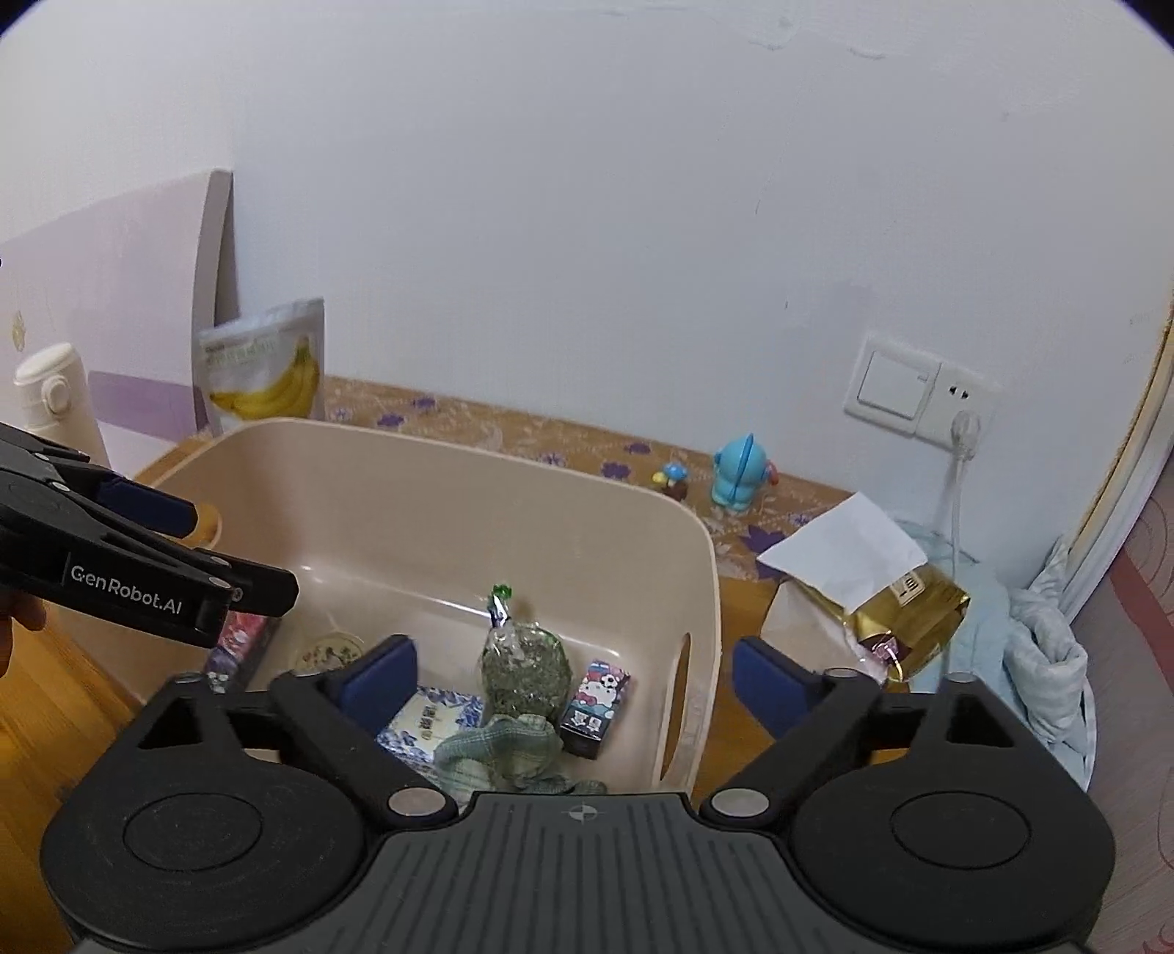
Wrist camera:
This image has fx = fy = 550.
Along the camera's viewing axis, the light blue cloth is 14.6 inches out.
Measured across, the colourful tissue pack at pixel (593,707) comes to 1.0 inches.
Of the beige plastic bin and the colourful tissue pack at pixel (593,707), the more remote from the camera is the beige plastic bin.
